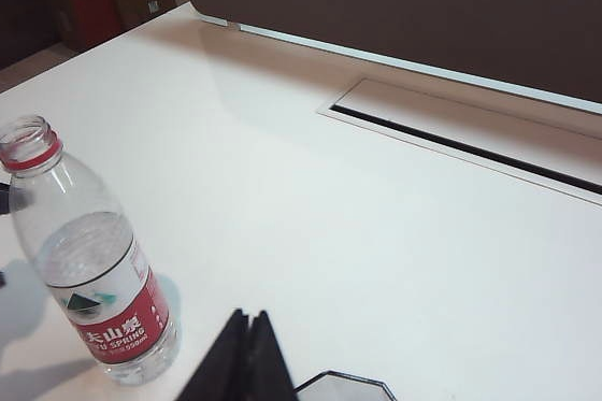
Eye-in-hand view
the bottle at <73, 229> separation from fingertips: 235 millimetres
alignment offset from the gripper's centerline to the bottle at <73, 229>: left 129 millimetres, then down 117 millimetres
